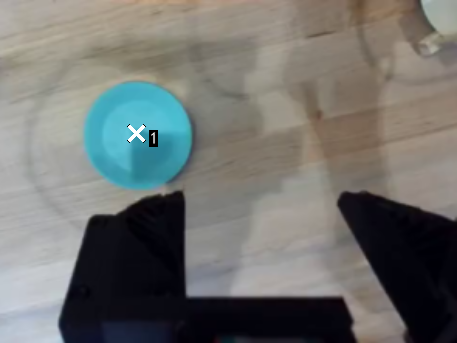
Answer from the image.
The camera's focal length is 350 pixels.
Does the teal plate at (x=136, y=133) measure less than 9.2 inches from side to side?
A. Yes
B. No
A.
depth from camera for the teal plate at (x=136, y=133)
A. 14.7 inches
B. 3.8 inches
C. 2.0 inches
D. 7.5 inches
A.
